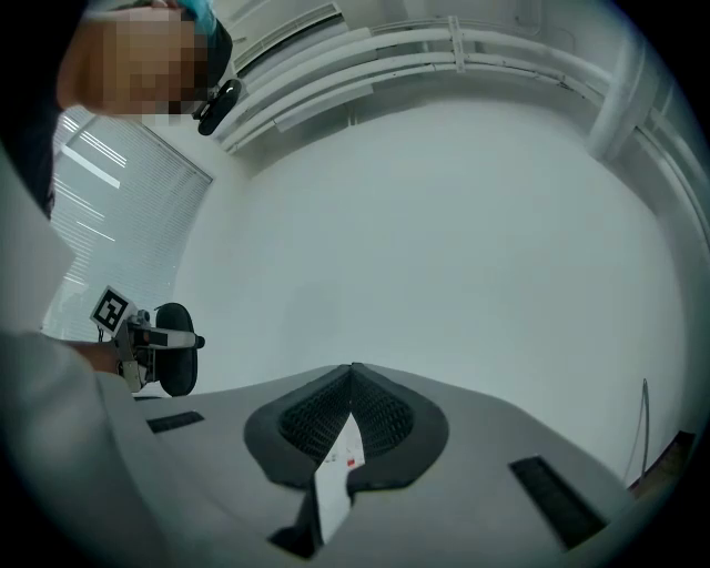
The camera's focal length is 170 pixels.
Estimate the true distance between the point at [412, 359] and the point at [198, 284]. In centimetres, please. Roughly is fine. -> Measured point to point, the point at [412, 359] and the point at [198, 284] are 146 centimetres apart.
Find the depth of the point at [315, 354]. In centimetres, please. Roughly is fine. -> Along the camera's viewing axis, the point at [315, 354] is 58 centimetres out.
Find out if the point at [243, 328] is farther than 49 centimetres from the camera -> yes
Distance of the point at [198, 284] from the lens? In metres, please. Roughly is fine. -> The point at [198, 284] has a depth from the camera of 0.99 metres.
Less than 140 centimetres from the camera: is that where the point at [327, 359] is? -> yes
